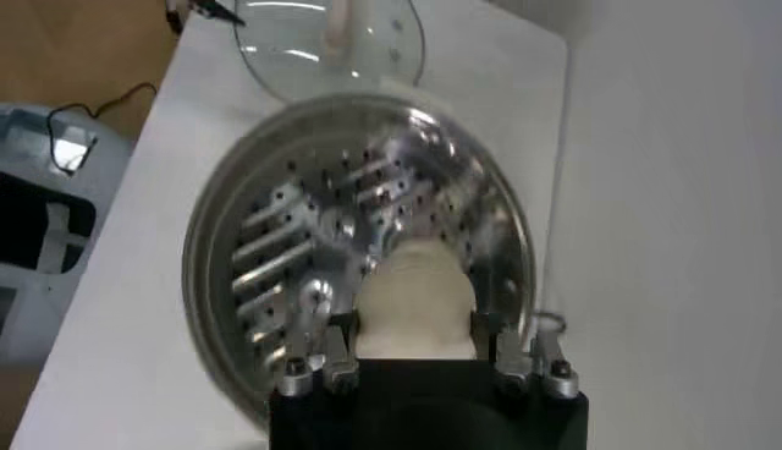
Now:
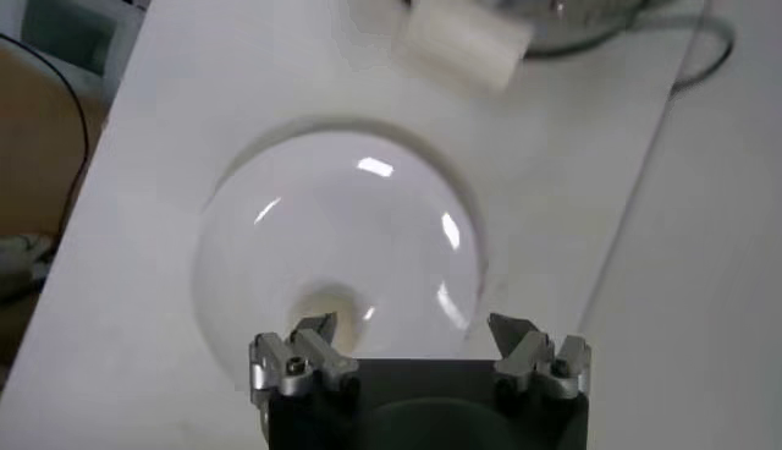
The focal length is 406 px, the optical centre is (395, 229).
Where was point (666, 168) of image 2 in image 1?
hidden
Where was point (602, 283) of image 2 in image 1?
out of view
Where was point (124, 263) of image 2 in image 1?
out of view
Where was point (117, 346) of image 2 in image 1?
out of view
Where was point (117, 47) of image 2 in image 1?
[18, 308]
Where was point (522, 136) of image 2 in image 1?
hidden
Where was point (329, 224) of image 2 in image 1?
out of view
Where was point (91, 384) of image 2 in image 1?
out of view
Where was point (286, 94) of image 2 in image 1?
[184, 434]
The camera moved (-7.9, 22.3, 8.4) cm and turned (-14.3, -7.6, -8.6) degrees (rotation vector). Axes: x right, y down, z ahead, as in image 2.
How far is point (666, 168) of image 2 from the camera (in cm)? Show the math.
Match in image 1: hidden, so can't triangulate
Estimated depth: about 51.0 cm
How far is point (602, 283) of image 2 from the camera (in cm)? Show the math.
Match in image 1: out of view, so can't triangulate
Estimated depth: about 51.2 cm
